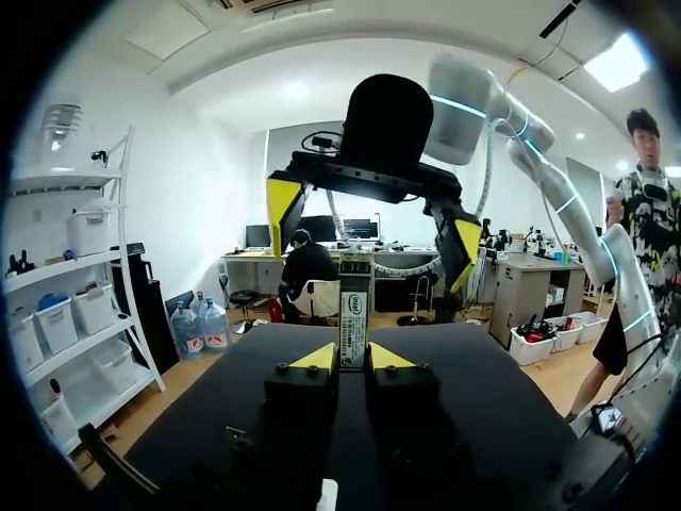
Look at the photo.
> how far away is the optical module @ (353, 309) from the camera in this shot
115 millimeters from the camera.
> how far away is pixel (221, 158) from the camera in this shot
2367 millimeters from the camera.
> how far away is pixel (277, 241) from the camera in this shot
99 millimeters from the camera.
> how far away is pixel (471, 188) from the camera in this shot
2638 millimeters from the camera.
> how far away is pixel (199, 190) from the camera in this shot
2072 millimeters from the camera.
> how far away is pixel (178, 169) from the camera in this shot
1682 millimeters from the camera.
